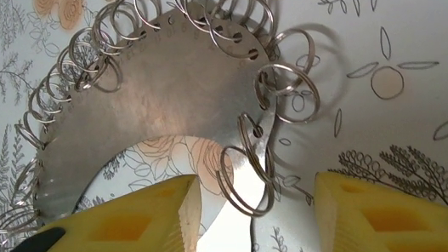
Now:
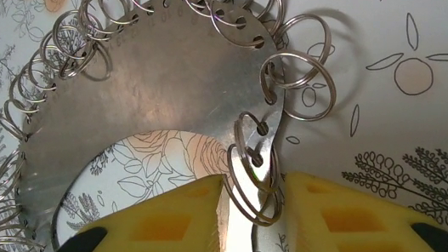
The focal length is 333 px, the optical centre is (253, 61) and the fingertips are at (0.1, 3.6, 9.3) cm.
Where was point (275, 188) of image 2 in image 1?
[269, 185]
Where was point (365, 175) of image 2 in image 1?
[348, 171]
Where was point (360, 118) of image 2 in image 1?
[342, 121]
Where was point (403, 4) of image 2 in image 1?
[377, 19]
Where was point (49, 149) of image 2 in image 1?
[65, 156]
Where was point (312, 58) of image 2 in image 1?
[297, 68]
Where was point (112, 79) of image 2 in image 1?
[123, 90]
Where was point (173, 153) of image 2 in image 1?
[179, 157]
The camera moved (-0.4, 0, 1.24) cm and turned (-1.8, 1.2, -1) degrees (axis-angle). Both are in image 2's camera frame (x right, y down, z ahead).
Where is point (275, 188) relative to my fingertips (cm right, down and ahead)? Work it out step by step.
Same point in image 1: (269, 185)
Lens distortion: small
Corrected for the turn = (269, 185) rotated by (1.8, -1.2, 1) degrees = (260, 173)
Parallax in x = 260 − 275 = -15 px
Pixels from centre = 260 − 253 = 7 px
Depth = (focal length × move right − pixels from centre × move ahead) ÷ parallax = (333 × (-0.4) − 7 × 1.24) ÷ (-15) = (-133.2 − 8.68) ÷ (-15) = -141.88 ÷ (-15) = 9.5 cm
Right of the camera = (x − centre x) × depth ÷ focal length = (275 − 253) × 9.5 ÷ 333 = 0.6 cm
Down from the camera = (y − centre y) × depth ÷ focal length = (188 − 61) × 9.5 ÷ 333 = 3.6 cm
Offset = (right, down, depth) − fingertips = (0.6, 3.6, 9.5) − (0.1, 3.6, 9.3) = (0.5, 0.0, 0.2) cm
Between the fingers? yes
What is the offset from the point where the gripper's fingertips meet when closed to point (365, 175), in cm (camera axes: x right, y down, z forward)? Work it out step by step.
Same point in image 1: (348, 171)
Lens distortion: small
Corrected for the turn = (348, 171) rotated by (1.8, -1.2, 1) degrees = (338, 160)
Parallax in x = 338 − 365 = -27 px
Pixels from centre = 338 − 253 = 85 px
Depth = (focal length × move right − pixels from centre × move ahead) ÷ parallax = (333 × (-0.4) − 85 × 1.24) ÷ (-27) = (-133.2 − 105.4) ÷ (-27) = -238.6 ÷ (-27) = 8.8 cm
Right of the camera = (x − centre x) × depth ÷ focal length = (365 − 253) × 8.8 ÷ 333 = 3.0 cm
Down from the camera = (y − centre y) × depth ÷ focal length = (175 − 61) × 8.8 ÷ 333 = 3.0 cm
Offset = (right, down, depth) − fingertips = (3.0, 3.0, 8.8) − (0.1, 3.6, 9.3) = (2.9, -0.6, -0.5) cm
Between the fingers? maybe
